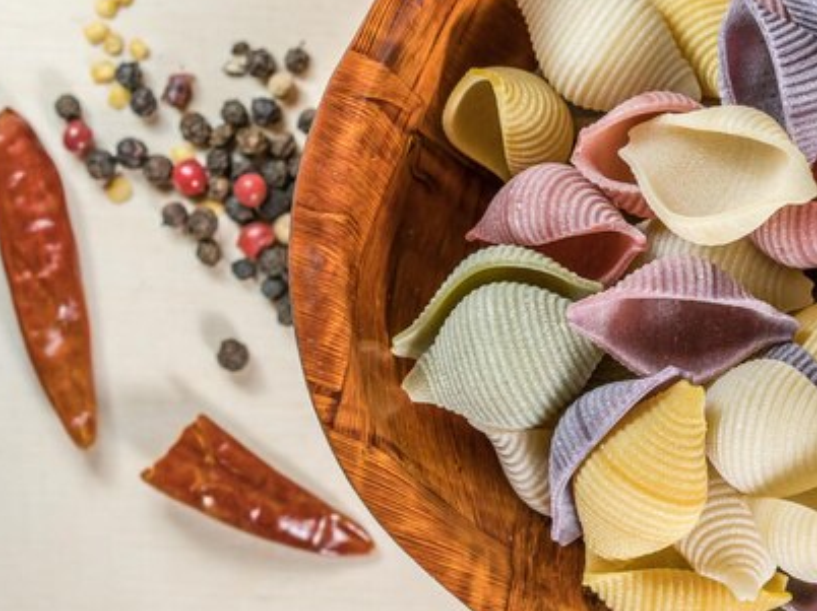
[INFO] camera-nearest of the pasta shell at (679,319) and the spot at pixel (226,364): pasta shell at (679,319)
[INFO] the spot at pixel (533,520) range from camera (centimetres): 33
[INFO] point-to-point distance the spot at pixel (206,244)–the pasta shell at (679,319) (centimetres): 16
